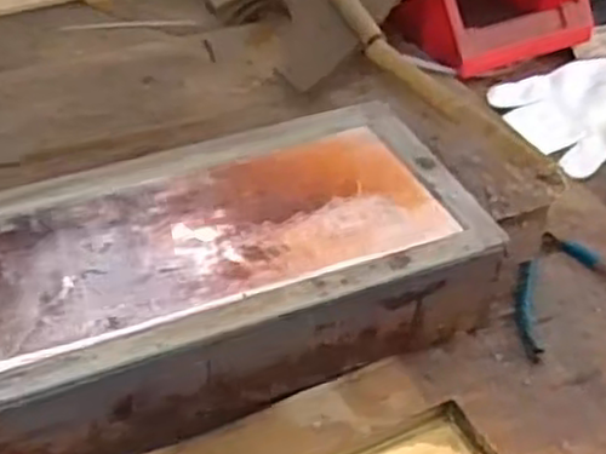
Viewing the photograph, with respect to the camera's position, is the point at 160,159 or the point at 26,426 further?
the point at 160,159

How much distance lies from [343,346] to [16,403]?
18.3 centimetres

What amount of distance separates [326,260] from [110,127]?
324 millimetres

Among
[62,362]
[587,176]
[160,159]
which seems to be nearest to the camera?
[62,362]

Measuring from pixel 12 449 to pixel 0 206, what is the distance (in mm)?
153

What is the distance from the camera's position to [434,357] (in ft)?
1.837

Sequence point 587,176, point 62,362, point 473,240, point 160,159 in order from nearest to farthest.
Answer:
point 62,362
point 473,240
point 160,159
point 587,176

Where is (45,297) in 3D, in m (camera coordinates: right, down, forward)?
(-0.139, 0.038, 0.474)

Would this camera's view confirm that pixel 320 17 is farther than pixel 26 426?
Yes

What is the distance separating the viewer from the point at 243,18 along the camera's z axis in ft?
2.966

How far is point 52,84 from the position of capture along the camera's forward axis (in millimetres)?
793

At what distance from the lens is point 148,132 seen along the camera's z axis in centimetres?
74.4

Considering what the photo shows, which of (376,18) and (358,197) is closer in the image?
(358,197)

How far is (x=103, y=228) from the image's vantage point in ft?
1.696

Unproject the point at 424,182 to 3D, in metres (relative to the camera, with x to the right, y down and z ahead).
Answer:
(0.077, -0.029, 0.558)

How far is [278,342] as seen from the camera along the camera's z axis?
48.7cm

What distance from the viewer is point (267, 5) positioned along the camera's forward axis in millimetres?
900

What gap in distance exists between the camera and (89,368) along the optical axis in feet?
1.444

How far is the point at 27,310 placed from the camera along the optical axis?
0.467 m

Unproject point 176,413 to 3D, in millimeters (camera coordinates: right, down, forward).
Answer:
(-69, 102, 481)

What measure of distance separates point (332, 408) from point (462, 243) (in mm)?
123

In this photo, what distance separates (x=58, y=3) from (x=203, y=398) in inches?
23.09

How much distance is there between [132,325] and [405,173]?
203 mm
